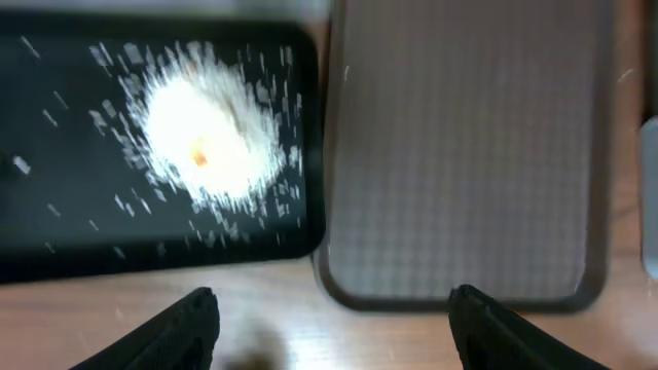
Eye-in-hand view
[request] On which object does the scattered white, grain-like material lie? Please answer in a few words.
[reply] On the black tray at left
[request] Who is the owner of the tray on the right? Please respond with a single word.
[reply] Unknown
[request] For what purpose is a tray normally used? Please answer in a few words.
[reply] Holding or carrying items
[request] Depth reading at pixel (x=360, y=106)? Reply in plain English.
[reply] The range from the camera to pixel (x=360, y=106) is 29.9cm.
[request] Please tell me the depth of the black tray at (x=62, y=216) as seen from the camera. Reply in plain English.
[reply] The range from the camera to the black tray at (x=62, y=216) is 25.1cm.
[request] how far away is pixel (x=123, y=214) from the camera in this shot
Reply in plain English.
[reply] The distance from the camera to pixel (x=123, y=214) is 26.0cm.
